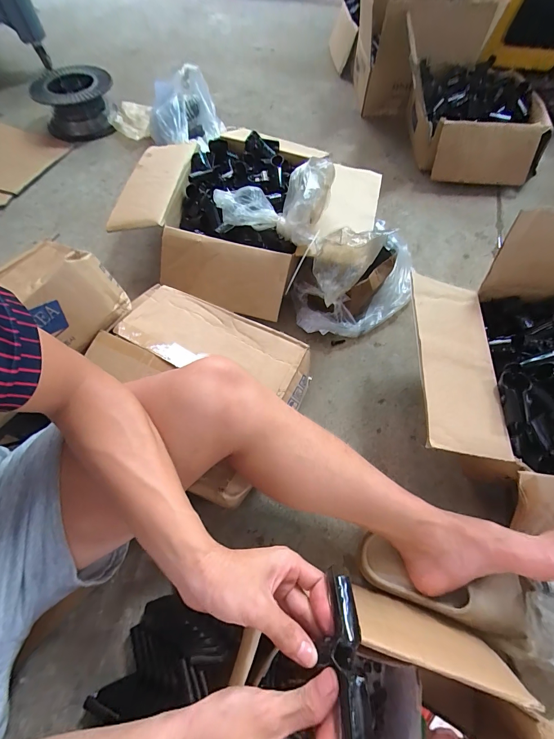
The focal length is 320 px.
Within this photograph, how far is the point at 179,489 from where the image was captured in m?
0.323

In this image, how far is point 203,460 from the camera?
0.378 m

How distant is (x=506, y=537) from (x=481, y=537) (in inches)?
1.32

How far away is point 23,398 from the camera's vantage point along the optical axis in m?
0.281

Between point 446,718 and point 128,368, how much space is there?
0.622 metres

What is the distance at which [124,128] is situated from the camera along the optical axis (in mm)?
1109

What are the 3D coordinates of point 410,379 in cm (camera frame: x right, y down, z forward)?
(26.9, 2.0, 64.4)

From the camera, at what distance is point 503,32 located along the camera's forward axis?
2.834 feet

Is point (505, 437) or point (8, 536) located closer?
point (8, 536)

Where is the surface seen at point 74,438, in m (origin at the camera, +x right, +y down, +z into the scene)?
(-0.204, 0.070, 0.322)

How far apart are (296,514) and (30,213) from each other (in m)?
1.080

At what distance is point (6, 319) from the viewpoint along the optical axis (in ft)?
0.850

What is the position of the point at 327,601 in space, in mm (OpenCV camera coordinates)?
(47, 215, 295)

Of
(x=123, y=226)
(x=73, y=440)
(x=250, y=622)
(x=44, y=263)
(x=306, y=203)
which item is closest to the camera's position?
(x=250, y=622)

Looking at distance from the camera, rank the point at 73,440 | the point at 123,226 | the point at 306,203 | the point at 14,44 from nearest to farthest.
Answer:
the point at 73,440
the point at 306,203
the point at 123,226
the point at 14,44

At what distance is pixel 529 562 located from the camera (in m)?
0.394

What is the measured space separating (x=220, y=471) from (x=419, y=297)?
40.9 cm

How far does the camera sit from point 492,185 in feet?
2.904

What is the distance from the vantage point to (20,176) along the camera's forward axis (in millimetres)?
995

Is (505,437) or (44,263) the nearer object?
(505,437)

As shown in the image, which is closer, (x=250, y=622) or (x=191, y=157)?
(x=250, y=622)

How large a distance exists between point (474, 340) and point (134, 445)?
0.520 meters

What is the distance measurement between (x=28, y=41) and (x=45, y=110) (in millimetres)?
585
